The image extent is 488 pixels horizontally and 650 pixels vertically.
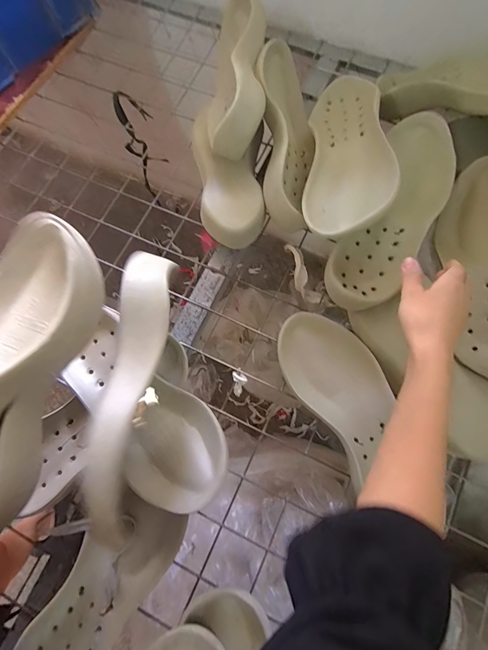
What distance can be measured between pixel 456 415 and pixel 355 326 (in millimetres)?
174

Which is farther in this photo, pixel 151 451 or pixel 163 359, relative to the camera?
pixel 163 359

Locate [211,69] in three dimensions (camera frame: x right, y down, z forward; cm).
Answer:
(-6.3, -49.9, 61.1)

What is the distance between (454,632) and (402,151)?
0.750 meters

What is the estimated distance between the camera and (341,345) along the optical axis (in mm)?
465

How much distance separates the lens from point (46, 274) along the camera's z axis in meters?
0.305

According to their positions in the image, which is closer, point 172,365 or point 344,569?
point 344,569

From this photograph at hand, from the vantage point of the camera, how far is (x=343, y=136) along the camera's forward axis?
47.1 cm

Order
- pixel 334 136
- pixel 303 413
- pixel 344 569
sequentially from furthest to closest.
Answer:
pixel 303 413 > pixel 334 136 > pixel 344 569

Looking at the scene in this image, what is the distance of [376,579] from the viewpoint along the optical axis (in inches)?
8.44

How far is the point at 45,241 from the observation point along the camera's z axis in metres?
0.303

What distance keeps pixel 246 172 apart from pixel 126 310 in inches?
11.82

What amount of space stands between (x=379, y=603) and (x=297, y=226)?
0.436 meters

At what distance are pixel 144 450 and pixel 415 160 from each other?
1.831 feet

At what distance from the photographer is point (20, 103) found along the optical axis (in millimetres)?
598

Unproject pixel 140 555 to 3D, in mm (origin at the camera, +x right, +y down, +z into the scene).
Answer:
(-128, 285, 387)

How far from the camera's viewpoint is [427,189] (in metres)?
0.472

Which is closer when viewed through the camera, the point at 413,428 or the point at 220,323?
the point at 413,428

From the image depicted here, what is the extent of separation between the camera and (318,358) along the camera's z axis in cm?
46.5

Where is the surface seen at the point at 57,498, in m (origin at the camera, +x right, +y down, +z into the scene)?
(-0.225, 0.210, 0.379)

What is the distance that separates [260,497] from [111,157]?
2.652 ft

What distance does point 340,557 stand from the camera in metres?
0.238

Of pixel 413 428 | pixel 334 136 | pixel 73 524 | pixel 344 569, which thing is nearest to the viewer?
pixel 344 569
